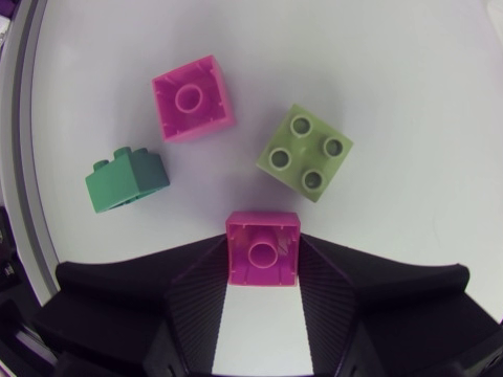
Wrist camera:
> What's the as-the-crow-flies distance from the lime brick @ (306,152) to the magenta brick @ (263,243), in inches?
Straight-line distance, the lime brick @ (306,152) to the magenta brick @ (263,243): 1.6 inches.
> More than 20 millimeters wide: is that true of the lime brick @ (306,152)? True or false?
True.
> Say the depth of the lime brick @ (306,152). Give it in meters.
In camera coordinates, the lime brick @ (306,152) has a depth of 0.099 meters.
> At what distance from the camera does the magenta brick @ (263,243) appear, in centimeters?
The estimated depth of the magenta brick @ (263,243) from the camera is 9.2 centimeters.
